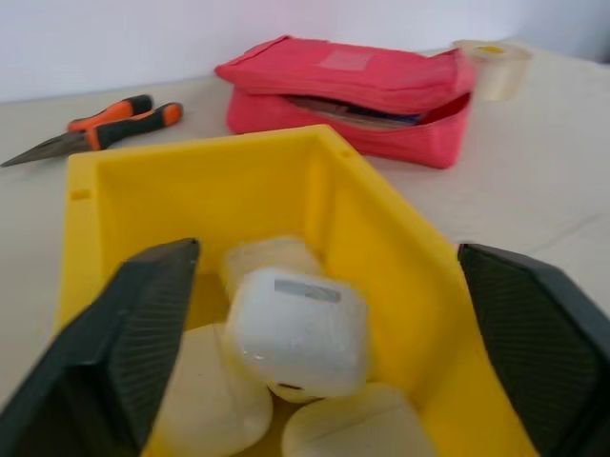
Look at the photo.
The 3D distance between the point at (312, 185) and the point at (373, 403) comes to 117 millimeters.
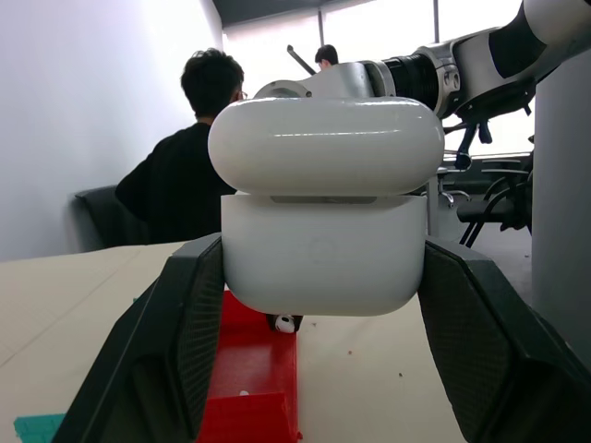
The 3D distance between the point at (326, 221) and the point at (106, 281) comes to 557 millimeters.
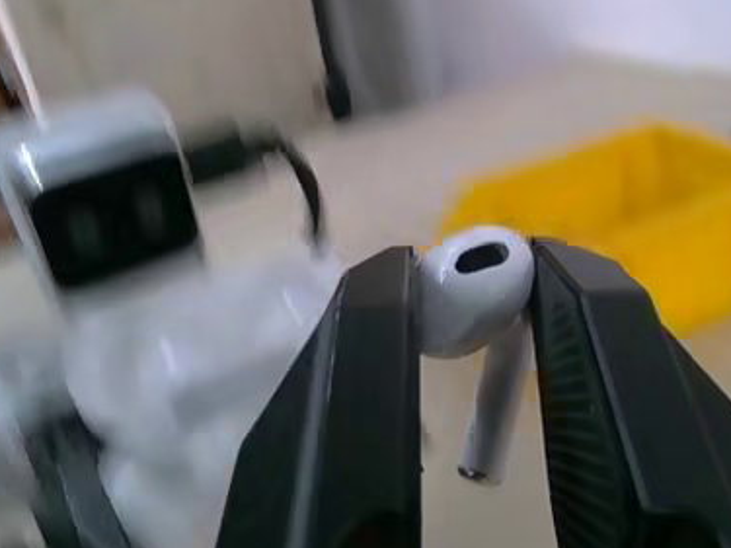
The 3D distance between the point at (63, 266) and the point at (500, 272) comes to 164 millimeters.
